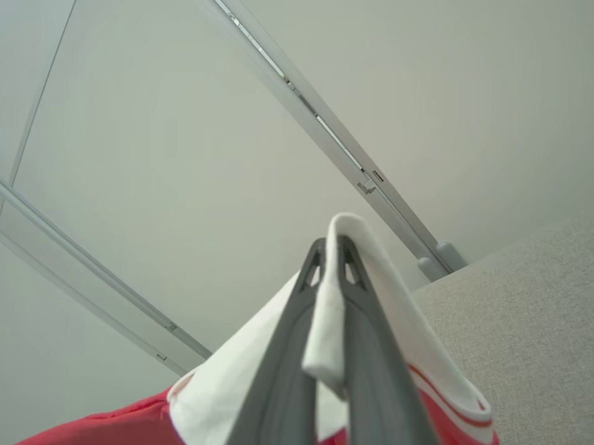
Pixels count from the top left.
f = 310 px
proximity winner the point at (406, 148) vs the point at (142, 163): the point at (406, 148)
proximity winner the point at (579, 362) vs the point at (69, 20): the point at (579, 362)
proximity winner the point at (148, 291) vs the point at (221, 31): the point at (221, 31)
